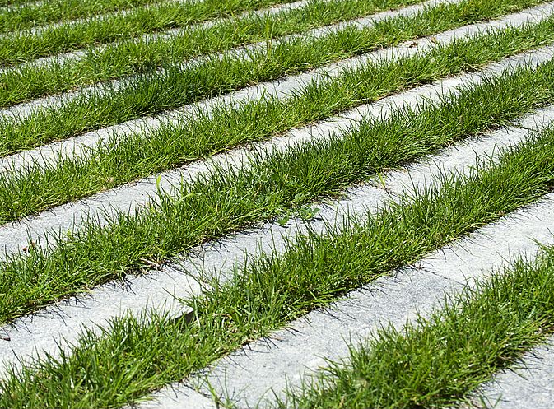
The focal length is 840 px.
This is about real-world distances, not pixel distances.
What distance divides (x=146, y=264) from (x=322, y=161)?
0.93 metres

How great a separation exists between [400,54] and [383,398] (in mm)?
2965

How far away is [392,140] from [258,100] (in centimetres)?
76

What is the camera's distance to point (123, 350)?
2.37m

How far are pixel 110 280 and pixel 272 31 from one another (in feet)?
8.57

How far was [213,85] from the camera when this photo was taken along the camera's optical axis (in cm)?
431

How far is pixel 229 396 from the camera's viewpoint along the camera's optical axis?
225cm

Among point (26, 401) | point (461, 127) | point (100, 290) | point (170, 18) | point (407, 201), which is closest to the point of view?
point (26, 401)

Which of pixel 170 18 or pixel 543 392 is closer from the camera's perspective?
pixel 543 392

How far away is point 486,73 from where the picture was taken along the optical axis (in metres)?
4.55

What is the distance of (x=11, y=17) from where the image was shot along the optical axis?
5347 millimetres

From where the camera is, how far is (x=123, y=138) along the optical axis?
3.67 meters

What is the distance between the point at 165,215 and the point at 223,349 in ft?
2.50

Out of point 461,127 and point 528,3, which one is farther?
point 528,3

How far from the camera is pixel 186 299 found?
263 centimetres

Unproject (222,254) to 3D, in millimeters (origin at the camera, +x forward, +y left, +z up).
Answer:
(2910, 188, -174)

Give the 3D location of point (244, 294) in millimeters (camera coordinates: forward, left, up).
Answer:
(2623, 103, -280)

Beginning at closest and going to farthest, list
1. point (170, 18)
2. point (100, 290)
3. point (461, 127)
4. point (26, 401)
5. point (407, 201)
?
point (26, 401) < point (100, 290) < point (407, 201) < point (461, 127) < point (170, 18)

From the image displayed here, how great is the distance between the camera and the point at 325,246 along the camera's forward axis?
2.84 metres

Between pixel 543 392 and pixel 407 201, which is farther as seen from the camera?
pixel 407 201

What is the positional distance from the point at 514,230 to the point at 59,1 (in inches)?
149

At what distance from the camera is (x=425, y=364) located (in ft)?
7.50

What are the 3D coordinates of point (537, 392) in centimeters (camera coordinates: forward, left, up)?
(227, -70, -51)
